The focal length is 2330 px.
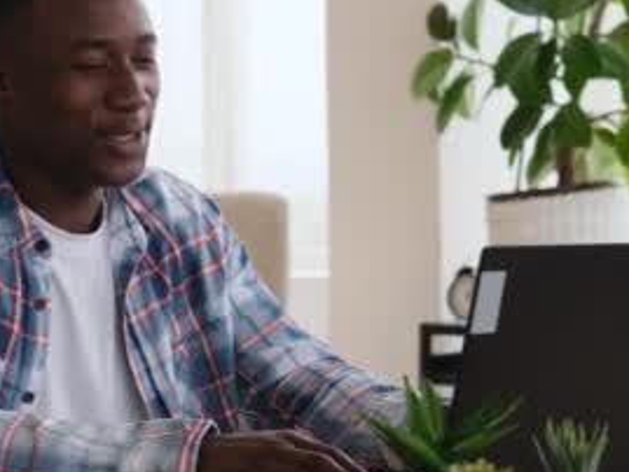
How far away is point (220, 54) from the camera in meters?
6.15

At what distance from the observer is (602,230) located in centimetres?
439

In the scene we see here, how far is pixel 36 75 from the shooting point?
8.02ft

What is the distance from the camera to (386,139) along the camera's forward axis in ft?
16.5

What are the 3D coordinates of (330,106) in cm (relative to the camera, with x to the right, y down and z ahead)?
(4, -28, 512)

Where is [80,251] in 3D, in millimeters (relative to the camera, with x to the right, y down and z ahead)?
(-250, 16, 2492)

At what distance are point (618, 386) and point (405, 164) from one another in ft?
10.0

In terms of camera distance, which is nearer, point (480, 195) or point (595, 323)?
point (595, 323)

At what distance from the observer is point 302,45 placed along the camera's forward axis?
5.92m

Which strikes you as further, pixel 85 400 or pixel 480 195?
pixel 480 195

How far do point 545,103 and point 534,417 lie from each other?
8.82ft

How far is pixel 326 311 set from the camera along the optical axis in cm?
588

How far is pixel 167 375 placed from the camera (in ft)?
8.14

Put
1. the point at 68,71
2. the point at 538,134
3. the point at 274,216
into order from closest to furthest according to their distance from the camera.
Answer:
the point at 68,71 < the point at 274,216 < the point at 538,134

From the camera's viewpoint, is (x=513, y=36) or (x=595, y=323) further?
(x=513, y=36)

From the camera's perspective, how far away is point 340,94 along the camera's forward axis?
5.09 meters

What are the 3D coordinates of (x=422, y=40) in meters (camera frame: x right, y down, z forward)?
(0.23, -0.41, 4.95)

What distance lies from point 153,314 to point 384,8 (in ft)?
8.45

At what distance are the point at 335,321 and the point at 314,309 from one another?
670 mm

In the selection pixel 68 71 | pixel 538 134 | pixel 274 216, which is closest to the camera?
pixel 68 71

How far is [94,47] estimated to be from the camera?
2422 mm

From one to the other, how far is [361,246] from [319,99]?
87 cm

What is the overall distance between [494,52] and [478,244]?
42 cm
